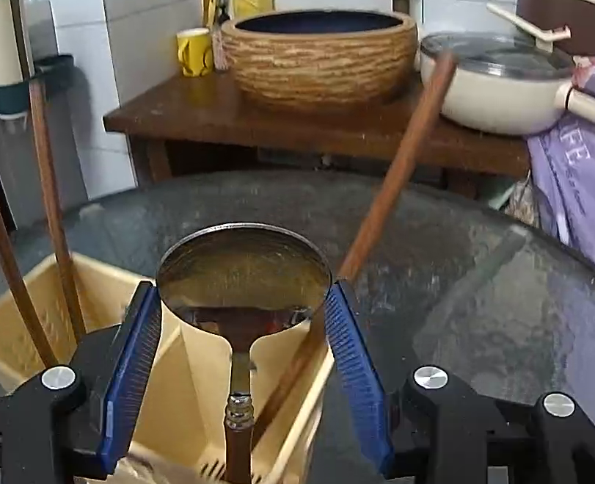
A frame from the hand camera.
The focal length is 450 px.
Question: Could you estimate how far the metal spoon at pixel (242,280) is from the camera?
Answer: around 128 millimeters

Question: How far does the camera sit from point (583,159)?
Answer: around 595 millimeters

Question: Is the round bench at pixel (498,288) nearer to the camera than point (548,134), or the other way round?
Answer: the round bench at pixel (498,288)

